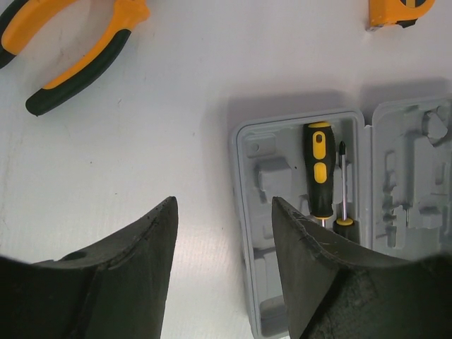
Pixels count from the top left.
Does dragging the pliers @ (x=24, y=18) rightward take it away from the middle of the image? no
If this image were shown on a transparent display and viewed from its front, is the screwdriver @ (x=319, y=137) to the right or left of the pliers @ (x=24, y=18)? right
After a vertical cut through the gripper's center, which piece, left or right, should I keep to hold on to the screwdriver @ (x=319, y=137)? right
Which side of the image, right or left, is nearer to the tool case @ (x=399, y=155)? right
